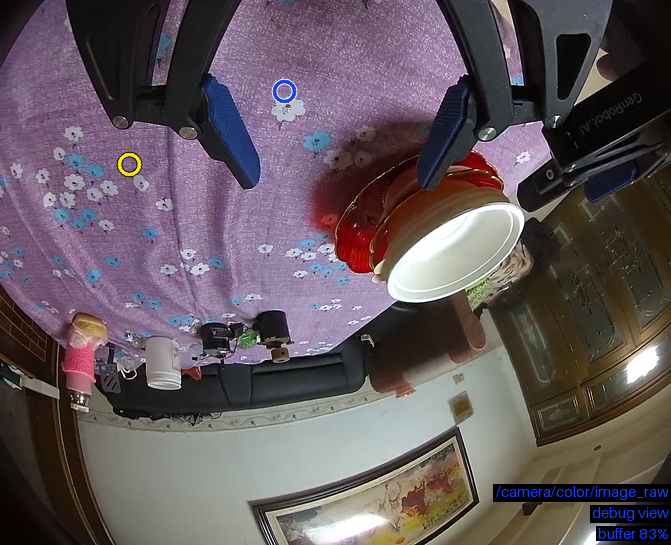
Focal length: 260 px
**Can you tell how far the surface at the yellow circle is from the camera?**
About 16.1cm

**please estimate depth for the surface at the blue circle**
About 16.2cm

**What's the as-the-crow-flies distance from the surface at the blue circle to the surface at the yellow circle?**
About 15.1cm

